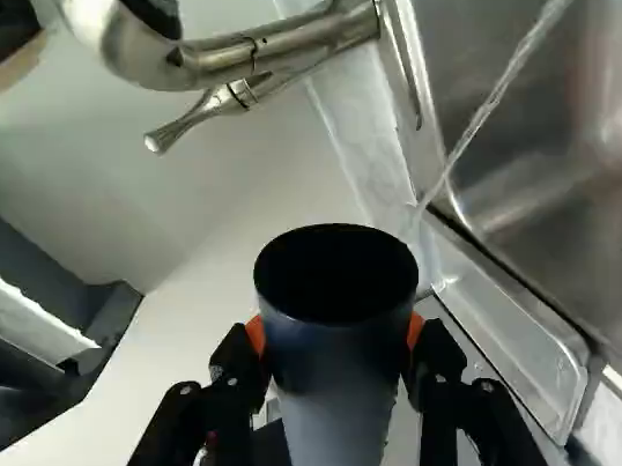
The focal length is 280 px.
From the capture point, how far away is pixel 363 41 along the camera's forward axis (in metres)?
0.296

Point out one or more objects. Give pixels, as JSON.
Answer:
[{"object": "dark cup", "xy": [330, 418]}]

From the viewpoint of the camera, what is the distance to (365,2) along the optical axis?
0.271 m

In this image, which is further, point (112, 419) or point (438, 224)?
point (112, 419)

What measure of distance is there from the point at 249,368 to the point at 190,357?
0.592 metres

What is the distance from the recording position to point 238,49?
23.0 cm

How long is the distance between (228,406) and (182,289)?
0.477 m

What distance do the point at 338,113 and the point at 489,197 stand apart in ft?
0.767

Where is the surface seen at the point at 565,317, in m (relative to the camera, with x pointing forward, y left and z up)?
(0.217, -0.224, -0.073)

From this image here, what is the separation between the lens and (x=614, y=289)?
0.676ft

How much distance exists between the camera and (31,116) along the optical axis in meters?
0.386

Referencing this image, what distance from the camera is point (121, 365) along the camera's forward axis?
23.51 inches

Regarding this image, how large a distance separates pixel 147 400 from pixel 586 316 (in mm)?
843

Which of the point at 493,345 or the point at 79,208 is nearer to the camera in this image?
the point at 493,345

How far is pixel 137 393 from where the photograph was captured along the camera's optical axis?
2.099 ft

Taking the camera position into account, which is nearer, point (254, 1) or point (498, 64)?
point (498, 64)

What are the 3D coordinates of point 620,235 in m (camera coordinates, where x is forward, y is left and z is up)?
(0.230, -0.287, -0.001)

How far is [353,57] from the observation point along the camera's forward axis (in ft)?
1.241
